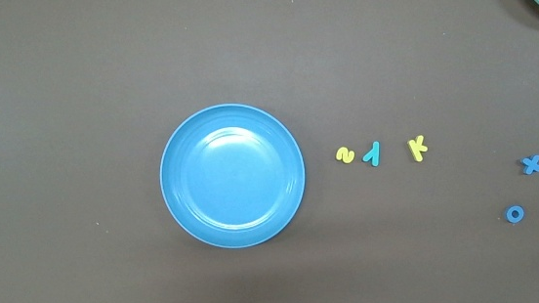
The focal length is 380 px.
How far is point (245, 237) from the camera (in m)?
0.533
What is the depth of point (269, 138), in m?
0.525
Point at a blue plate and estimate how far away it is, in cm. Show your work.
Position in the image: (232, 174)
Opposite edges: (159, 175), (305, 175)
Size in the image = 305 - 159 = 146 px
Physical size ≈ 19.8 cm
Distance = focal length · physical size / size in the image = 380 · 19.8 / 146 = 51.5 cm
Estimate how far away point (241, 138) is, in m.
0.527
